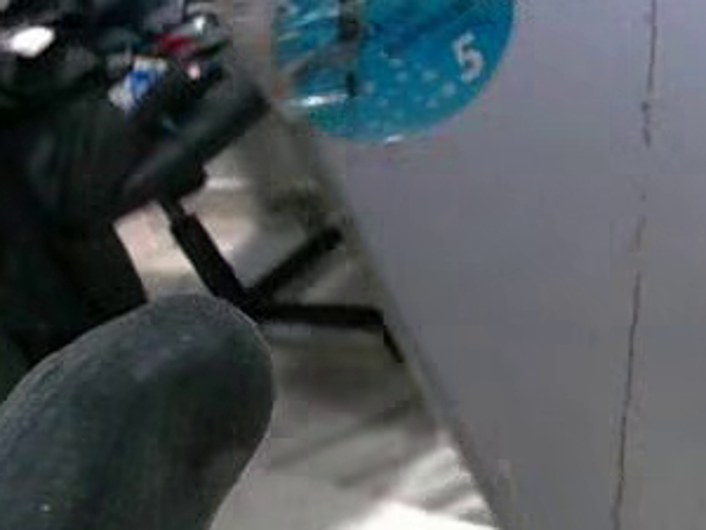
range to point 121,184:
0.996m.
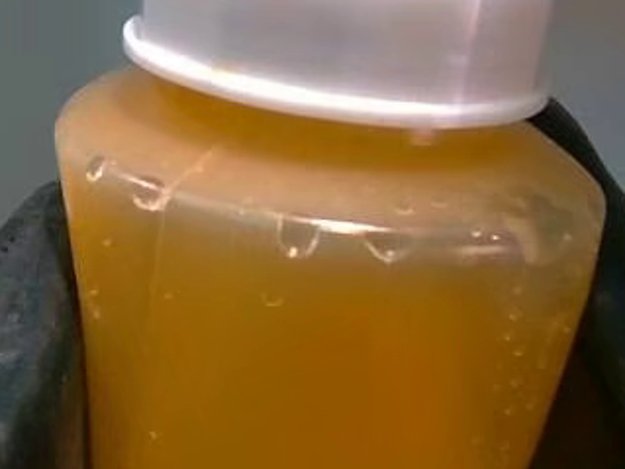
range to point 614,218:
0.072m.
